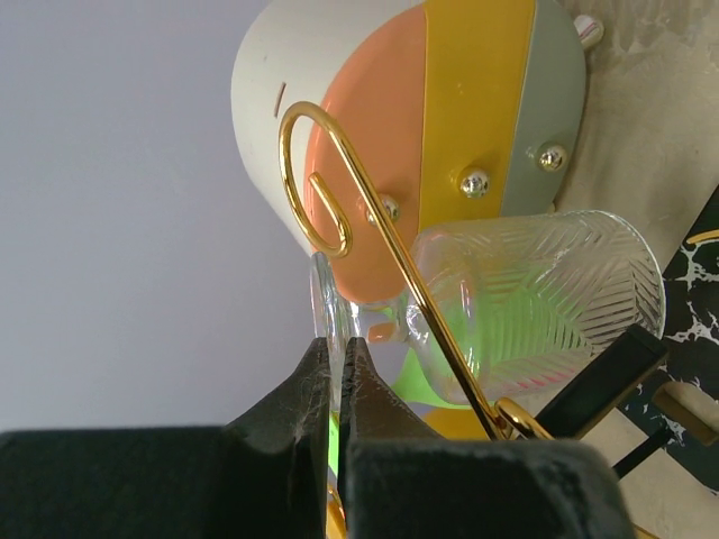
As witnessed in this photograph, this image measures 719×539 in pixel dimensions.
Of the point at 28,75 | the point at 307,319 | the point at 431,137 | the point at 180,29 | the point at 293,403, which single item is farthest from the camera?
the point at 307,319

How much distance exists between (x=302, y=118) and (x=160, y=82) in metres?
0.274

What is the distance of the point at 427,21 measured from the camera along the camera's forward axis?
23.5cm

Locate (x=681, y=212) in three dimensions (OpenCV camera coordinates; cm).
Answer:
(23.5, -4.5, 32.1)

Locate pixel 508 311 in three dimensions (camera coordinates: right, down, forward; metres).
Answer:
(0.046, 0.012, 0.141)

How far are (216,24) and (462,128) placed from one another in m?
0.308

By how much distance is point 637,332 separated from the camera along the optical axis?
113 mm

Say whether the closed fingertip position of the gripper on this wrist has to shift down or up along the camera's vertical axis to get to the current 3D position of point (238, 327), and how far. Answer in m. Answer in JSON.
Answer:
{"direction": "down", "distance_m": 0.049}

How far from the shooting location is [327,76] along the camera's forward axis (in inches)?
9.35

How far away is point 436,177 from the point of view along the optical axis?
0.966 feet

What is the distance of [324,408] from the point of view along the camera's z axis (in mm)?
87

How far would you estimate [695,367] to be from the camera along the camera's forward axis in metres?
0.333

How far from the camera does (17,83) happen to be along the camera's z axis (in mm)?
387

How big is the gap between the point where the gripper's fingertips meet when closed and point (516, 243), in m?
0.070

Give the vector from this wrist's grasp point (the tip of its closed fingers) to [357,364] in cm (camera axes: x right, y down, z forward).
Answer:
(0.6, -0.1, -3.4)

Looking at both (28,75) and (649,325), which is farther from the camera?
(28,75)

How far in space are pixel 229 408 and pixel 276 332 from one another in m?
0.136

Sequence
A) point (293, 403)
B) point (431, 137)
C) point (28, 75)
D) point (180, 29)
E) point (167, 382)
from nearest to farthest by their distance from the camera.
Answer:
point (293, 403)
point (431, 137)
point (28, 75)
point (180, 29)
point (167, 382)

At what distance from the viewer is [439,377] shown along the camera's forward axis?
149 mm

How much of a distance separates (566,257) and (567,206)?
29.2cm

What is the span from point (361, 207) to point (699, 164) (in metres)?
0.238

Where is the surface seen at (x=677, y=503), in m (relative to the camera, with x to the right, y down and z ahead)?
(0.303, 0.223, 0.418)

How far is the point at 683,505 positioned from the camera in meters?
0.413

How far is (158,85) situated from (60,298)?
0.836 ft

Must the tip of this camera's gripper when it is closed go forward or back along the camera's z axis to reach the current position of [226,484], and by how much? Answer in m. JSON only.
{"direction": "back", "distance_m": 0.114}

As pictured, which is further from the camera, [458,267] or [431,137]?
[431,137]

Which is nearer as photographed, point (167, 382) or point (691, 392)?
point (691, 392)
